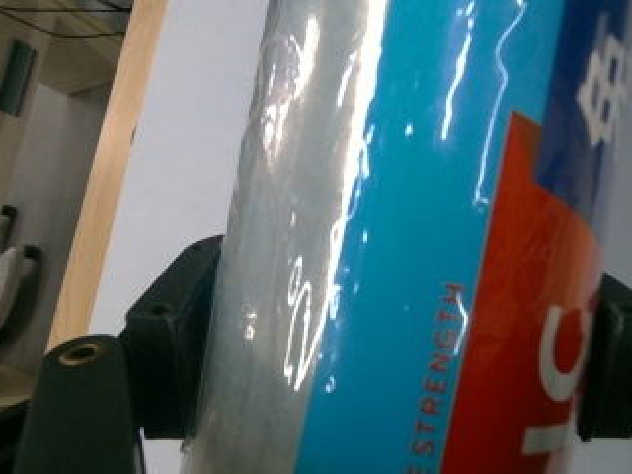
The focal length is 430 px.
**Which is more close to camera, the surface at (x=236, y=93) or the surface at (x=623, y=322)? Return JSON.**
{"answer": "surface at (x=623, y=322)"}

**which is nearer, the surface at (x=48, y=232) or the surface at (x=125, y=344)
Return JSON.**
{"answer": "surface at (x=125, y=344)"}

**What depth does the camera see the surface at (x=160, y=425) at, in inches? Return JSON.**
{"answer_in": 2.9}

**Find the depth of the surface at (x=465, y=202). Answer in inches. Return JSON.**
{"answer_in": 2.2}

**Is the separation between the surface at (x=591, y=370) and the camera under 1 in? Return JSON.**
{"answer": false}

